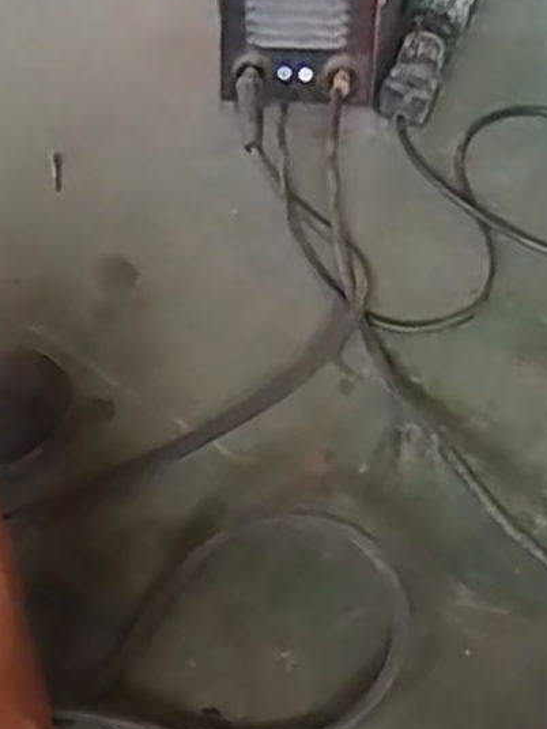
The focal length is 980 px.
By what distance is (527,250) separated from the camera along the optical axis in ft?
2.69

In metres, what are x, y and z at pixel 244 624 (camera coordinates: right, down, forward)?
(-0.018, 0.157, 0.576)

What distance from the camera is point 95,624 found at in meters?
0.58

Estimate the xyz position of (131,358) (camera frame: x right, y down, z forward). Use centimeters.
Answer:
(-10.5, -0.3, 72.6)

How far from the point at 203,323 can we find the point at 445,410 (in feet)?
0.64

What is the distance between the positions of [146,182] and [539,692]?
52.8 cm

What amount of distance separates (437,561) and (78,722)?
24.0cm

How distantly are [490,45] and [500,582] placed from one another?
62.0 cm

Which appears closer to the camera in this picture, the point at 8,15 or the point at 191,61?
the point at 191,61

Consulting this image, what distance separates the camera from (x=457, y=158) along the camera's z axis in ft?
2.96

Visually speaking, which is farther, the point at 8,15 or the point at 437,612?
the point at 8,15

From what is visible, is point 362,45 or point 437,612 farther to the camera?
point 362,45

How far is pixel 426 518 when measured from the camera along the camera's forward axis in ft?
2.08

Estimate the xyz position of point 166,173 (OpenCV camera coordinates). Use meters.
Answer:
(-0.093, -0.161, 0.867)

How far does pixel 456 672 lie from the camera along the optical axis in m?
0.56

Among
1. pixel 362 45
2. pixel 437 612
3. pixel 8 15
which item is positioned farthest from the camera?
pixel 8 15

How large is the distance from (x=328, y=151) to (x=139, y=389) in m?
0.28

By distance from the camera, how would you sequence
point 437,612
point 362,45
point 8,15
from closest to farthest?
point 437,612
point 362,45
point 8,15

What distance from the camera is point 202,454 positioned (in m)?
0.67

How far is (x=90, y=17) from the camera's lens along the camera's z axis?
1038mm

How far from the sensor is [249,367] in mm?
727

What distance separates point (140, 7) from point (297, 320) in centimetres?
45.0

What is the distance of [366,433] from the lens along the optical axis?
685 millimetres
